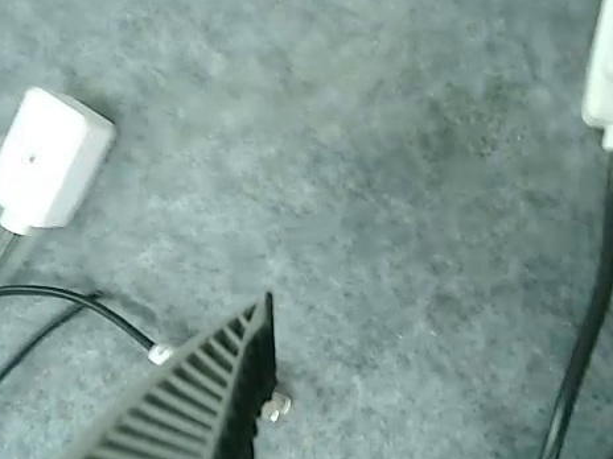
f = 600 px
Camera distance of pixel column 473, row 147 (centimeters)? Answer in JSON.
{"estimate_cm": 20.6}
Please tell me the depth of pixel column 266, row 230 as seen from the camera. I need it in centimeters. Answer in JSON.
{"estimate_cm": 22.4}
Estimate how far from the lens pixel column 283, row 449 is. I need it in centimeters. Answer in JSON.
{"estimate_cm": 21.7}
